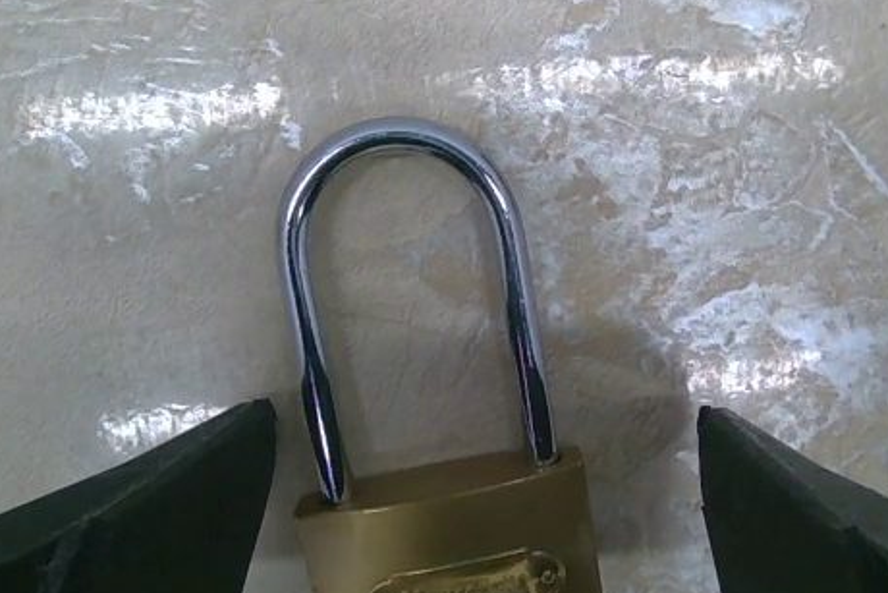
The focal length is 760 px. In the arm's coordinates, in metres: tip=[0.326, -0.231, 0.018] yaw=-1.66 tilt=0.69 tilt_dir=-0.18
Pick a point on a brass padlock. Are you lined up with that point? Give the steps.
Brass padlock: pixel (454, 568)
Spot straight below the gripper: (481, 416)
Error right in the picture ~ -0.006 m
Error up in the picture ~ -0.026 m
Picture right, in the arm's axes = (cos(yaw), sin(yaw)) = (cos(-1.66), sin(-1.66)) = (-0.089, -0.996)
Picture up, in the arm's axes = (-sin(yaw), cos(yaw)) = (0.996, -0.089)
Move = error right * picture right + error up * picture up = -0.006 * (-0.089, -0.996) + (-0.026) * (0.996, -0.089) = (-0.025, 0.008) m
Goal = tip + move = (0.326, -0.231) + (-0.025, 0.008) = (0.301, -0.223) m
Distance to move = sqrt((-0.025)**2 + 0.008**2) = 0.026 m
Lined up (within 0.02 m)? 0.026 >= 0.02, so no
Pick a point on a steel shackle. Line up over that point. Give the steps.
Steel shackle: pixel (388, 134)
Spot straight below the gripper: (481, 416)
Error right in the picture ~ -0.017 m
Error up in the picture ~ 0.056 m
Picture right, in the arm's axes = (cos(yaw), sin(yaw)) = (cos(-1.66), sin(-1.66)) = (-0.089, -0.996)
Picture up, in the arm's axes = (-sin(yaw), cos(yaw)) = (0.996, -0.089)
Move = error right * picture right + error up * picture up = -0.017 * (-0.089, -0.996) + 0.056 * (0.996, -0.089) = (0.057, 0.012) m
Goal = tip + move = (0.326, -0.231) + (0.057, 0.012) = (0.383, -0.219) m
Distance to move = sqrt(0.057**2 + 0.012**2) = 0.058 m
Lined up before moving (within 0.02 m)? 0.058 >= 0.02, so no
